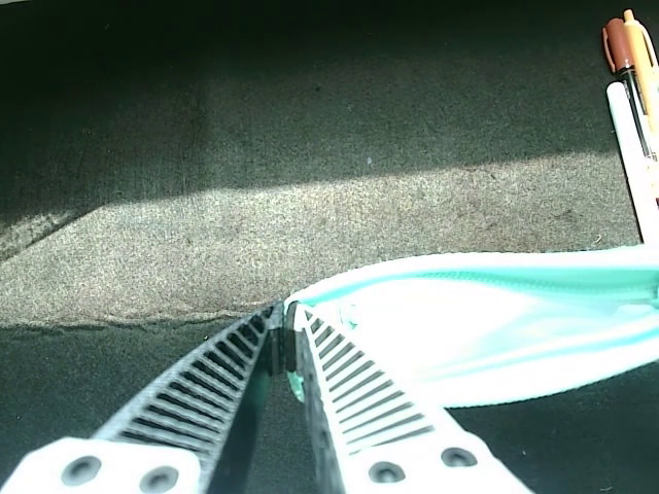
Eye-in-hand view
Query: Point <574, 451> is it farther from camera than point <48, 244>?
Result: no
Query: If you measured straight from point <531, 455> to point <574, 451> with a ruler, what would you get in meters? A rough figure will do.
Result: 0.02m
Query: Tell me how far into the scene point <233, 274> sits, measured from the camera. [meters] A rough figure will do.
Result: 0.29m
